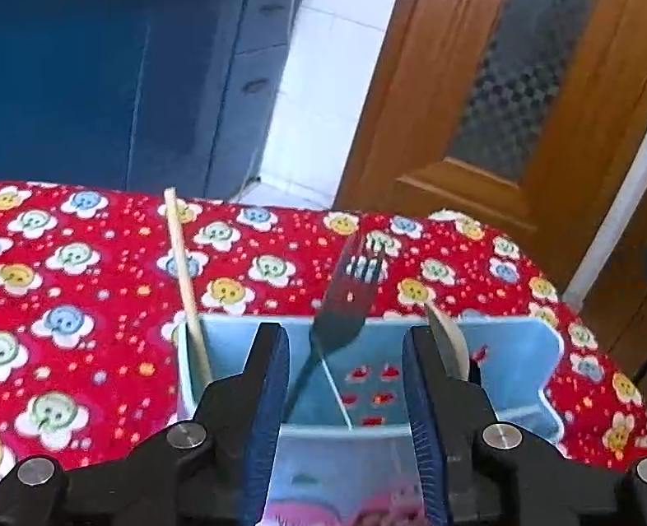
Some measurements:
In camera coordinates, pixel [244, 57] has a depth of 1244 mm.
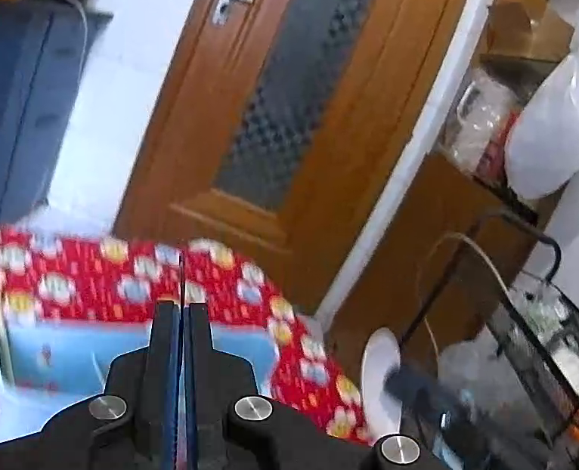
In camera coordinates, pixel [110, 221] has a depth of 1670 mm.
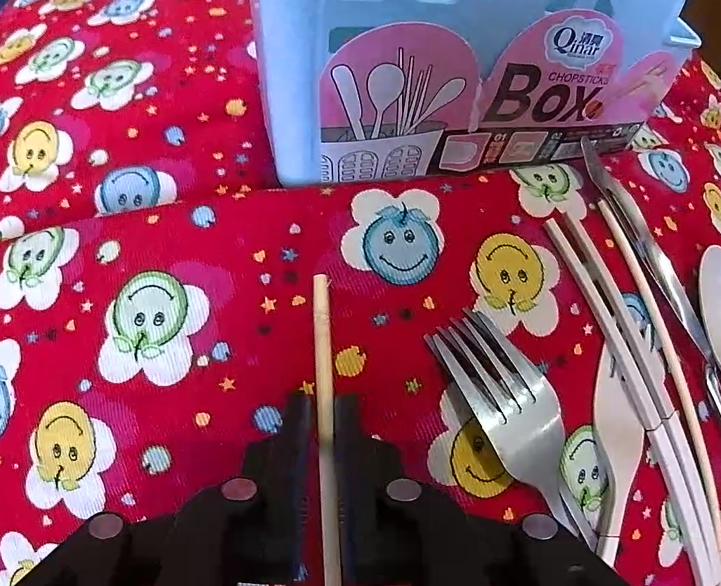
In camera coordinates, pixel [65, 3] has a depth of 186 mm.
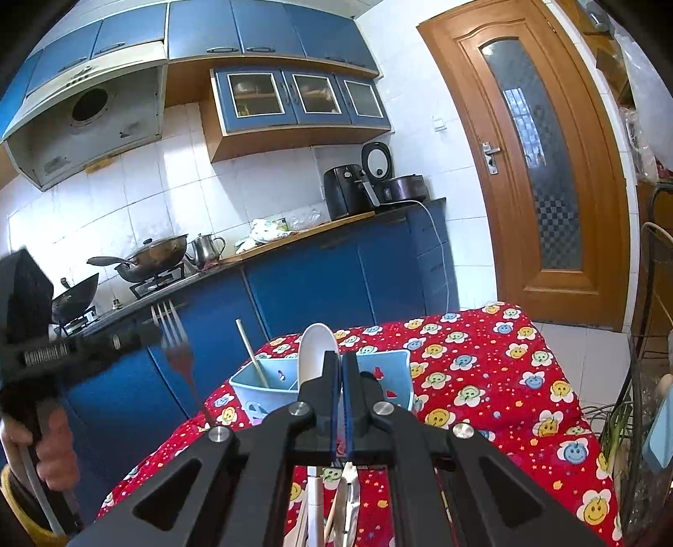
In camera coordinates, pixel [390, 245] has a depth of 1175 mm.
